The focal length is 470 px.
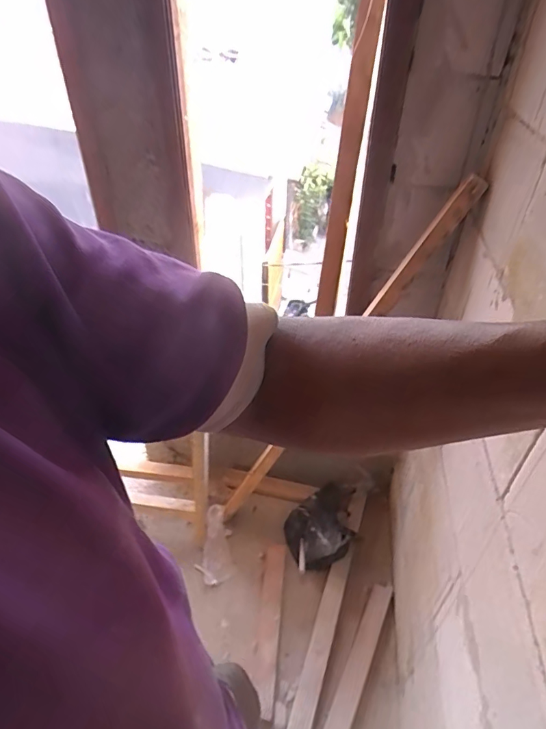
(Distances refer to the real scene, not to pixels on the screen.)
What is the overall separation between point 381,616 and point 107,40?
150.9 cm

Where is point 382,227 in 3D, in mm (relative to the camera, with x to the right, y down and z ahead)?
(243, -303, 1039)

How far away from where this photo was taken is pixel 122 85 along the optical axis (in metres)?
0.916

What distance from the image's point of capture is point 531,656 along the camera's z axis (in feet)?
1.763

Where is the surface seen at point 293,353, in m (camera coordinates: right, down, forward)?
(0.014, -0.007, 0.303)

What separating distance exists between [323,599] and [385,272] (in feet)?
3.054

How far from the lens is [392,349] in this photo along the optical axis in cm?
26.7

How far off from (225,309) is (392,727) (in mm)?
1260

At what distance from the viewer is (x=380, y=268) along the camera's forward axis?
110.5 centimetres

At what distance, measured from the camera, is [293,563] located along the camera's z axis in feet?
4.687

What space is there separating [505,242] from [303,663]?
1.129m

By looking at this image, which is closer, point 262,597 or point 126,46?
point 126,46

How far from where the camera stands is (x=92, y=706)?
18.8 centimetres

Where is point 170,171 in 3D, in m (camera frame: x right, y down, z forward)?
(-0.227, -0.428, 1.038)

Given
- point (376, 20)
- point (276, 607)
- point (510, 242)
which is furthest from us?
point (276, 607)

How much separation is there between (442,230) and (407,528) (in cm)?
76.8

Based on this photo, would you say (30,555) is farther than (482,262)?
No

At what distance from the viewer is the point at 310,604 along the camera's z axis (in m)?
1.343

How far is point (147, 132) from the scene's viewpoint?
0.970 metres

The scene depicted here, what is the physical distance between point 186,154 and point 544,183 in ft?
2.327

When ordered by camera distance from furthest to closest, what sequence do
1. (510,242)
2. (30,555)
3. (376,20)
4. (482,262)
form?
1. (376,20)
2. (482,262)
3. (510,242)
4. (30,555)

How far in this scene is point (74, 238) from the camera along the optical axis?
241 millimetres

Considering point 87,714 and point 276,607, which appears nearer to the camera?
point 87,714
